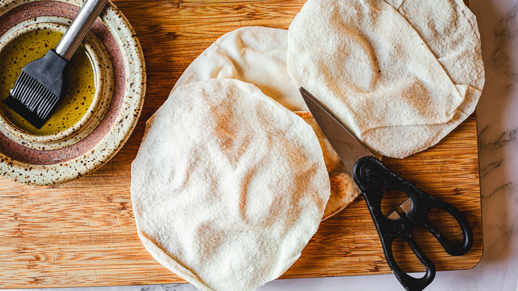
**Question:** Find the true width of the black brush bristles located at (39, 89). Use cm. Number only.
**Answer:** 4

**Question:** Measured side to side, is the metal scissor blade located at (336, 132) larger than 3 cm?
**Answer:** no

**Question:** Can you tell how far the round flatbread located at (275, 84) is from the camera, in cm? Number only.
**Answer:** 40

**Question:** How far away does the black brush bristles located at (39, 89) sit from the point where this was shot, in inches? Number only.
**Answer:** 15

